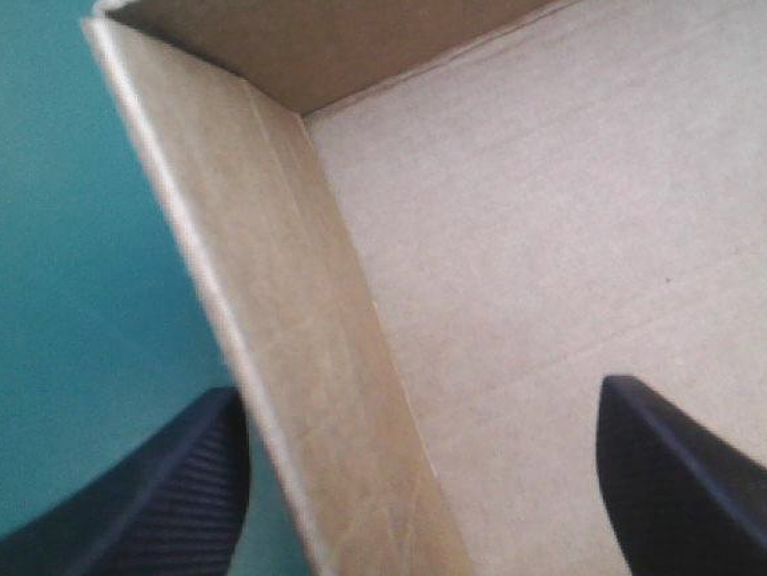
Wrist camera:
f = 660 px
- What is the depth gap between the gripper fingertips and the cardboard box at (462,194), along the approach direction only, in millimetres? Digits only.
= 97
- am i left of the cardboard box
(yes/no)
= Yes
- Point the gripper at the cardboard box: going by the camera picture, up or down?
= up
